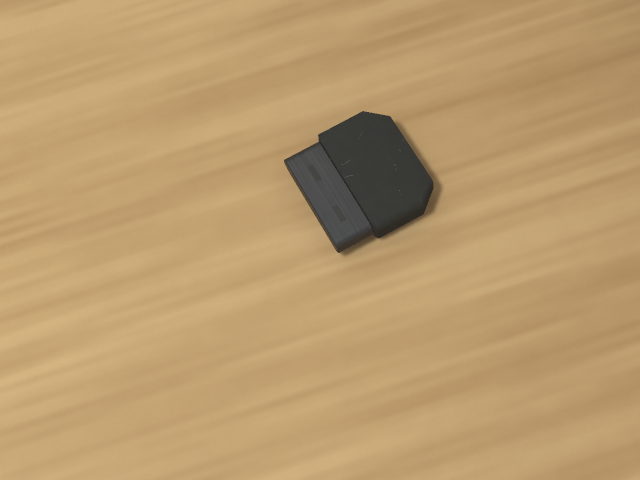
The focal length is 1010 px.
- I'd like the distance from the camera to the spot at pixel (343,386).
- 0.271 m
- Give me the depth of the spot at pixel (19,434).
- 0.274 m
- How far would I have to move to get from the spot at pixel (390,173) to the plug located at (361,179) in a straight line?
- 0.008 m
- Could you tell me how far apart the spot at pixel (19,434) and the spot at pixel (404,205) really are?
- 0.122 m
